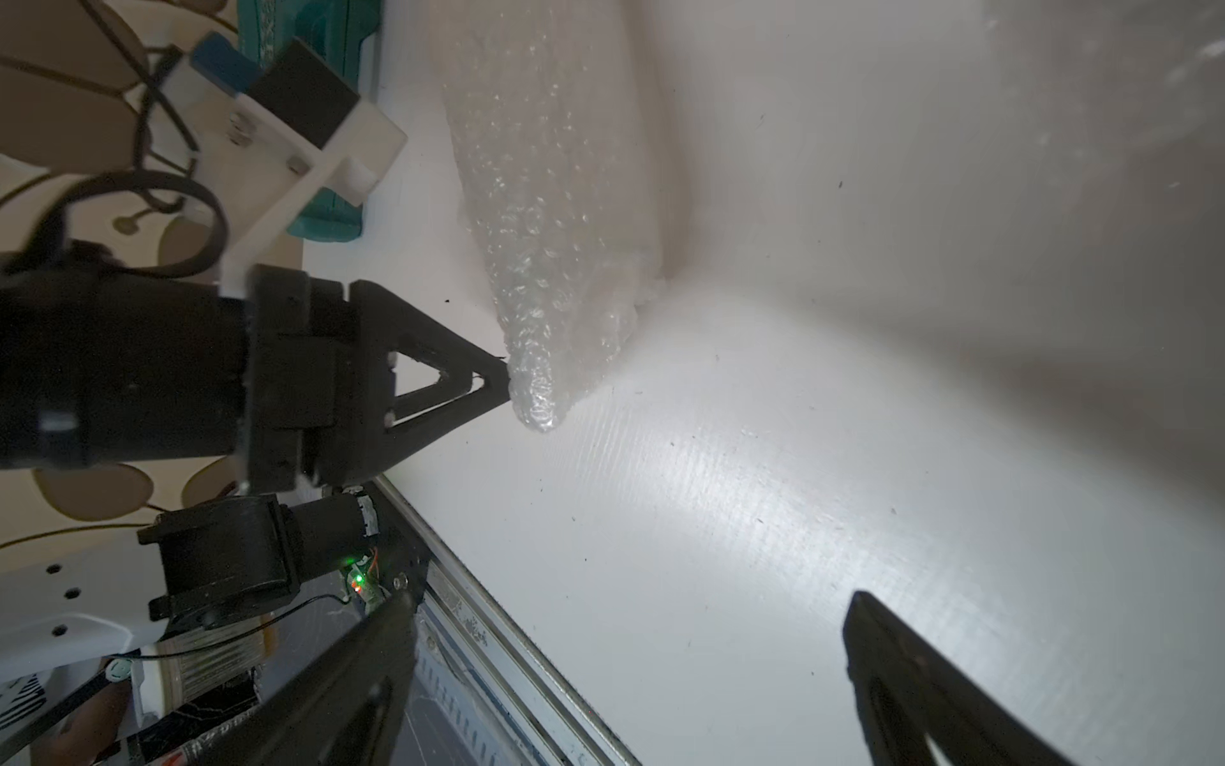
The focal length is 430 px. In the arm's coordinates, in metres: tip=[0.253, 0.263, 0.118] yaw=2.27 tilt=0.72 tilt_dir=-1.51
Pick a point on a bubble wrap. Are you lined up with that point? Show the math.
Bubble wrap: at (533, 65)
Where the gripper would land, going straight down: (768, 489)
Gap right in the picture ≈ -0.067 m
Gap up in the picture ≈ 0.152 m
Picture right, in the arm's axes = (cos(yaw), sin(yaw)) = (cos(2.27), sin(2.27)) = (-0.644, 0.765)
Picture up, in the arm's axes = (-sin(yaw), cos(yaw)) = (-0.765, -0.644)
Move = gap right · picture right + gap up · picture up = -0.067 · (-0.644, 0.765) + 0.152 · (-0.765, -0.644) = (-0.073, -0.149) m
New position = tip + move = (0.253, 0.263) + (-0.073, -0.149) = (0.180, 0.114) m
Length of the move = √((-0.073)² + (-0.149)²) = 0.166 m
Lined up (within 0.02 m)? 0.166 ≥ 0.02, so no
